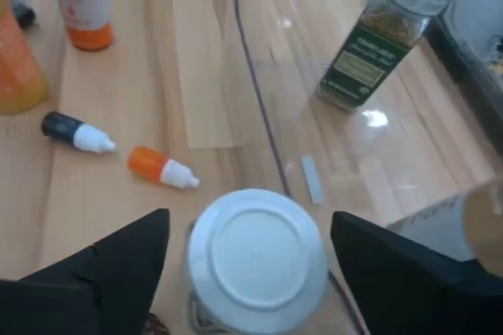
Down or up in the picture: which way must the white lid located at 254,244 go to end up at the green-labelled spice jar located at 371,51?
up
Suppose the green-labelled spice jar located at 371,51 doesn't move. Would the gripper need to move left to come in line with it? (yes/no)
no
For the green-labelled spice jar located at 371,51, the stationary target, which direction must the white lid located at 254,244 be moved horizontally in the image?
right
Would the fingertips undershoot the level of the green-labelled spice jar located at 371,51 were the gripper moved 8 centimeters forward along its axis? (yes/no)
yes
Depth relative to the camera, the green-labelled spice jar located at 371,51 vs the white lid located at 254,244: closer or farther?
farther
